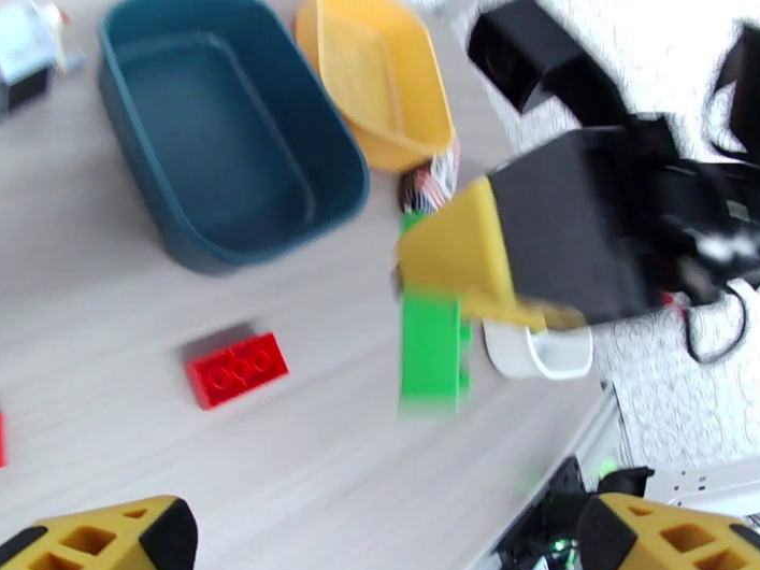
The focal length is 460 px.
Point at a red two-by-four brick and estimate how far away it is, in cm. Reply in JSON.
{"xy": [244, 366], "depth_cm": 28.7}
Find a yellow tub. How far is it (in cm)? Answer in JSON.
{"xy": [369, 48], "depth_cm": 49.8}
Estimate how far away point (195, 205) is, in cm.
30.8
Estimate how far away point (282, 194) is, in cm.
36.4
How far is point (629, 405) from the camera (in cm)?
72.0
